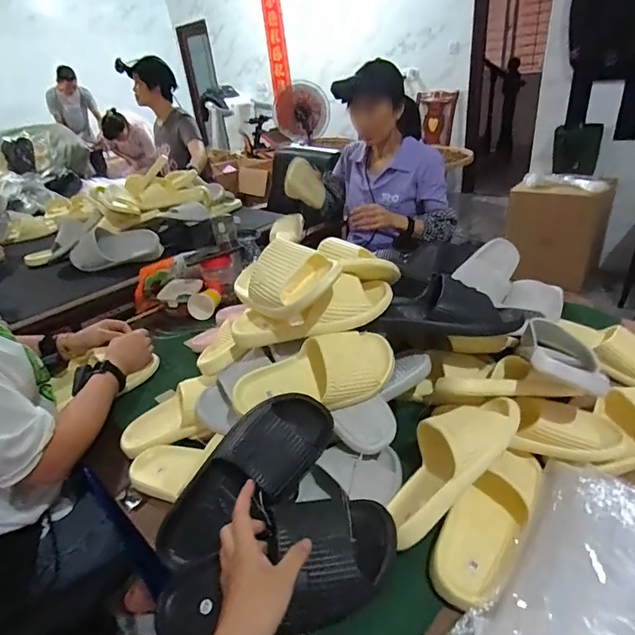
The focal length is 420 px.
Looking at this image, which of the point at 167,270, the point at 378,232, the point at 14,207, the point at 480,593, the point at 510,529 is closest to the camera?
the point at 480,593

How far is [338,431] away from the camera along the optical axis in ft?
1.85

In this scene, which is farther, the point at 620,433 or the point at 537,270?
the point at 537,270

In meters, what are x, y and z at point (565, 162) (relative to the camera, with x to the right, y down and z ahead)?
(1.204, -0.752, 2.055)

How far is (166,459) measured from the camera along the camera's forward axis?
2.157 feet

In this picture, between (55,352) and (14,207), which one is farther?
(14,207)

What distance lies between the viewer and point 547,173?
199.5 centimetres

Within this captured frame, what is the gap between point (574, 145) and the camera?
2.00 metres

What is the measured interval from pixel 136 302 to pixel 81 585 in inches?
25.18

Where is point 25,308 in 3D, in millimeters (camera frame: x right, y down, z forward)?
(-789, -24, 1142)

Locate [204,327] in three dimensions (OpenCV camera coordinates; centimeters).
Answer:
(-27.8, 2.5, 103.9)

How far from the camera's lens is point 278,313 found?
57.6 cm

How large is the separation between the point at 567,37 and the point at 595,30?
0.10m

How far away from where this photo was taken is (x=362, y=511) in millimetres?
504

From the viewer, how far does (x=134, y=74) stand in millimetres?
1866

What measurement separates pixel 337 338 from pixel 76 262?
946 mm

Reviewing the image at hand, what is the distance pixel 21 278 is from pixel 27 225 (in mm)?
319

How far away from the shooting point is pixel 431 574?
482 mm

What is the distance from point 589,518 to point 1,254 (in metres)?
1.52

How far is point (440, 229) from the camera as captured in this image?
1.28 meters

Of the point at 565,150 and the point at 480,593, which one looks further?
the point at 565,150

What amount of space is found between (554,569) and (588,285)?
1.93 m

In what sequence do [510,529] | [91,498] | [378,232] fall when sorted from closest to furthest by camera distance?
[510,529]
[91,498]
[378,232]
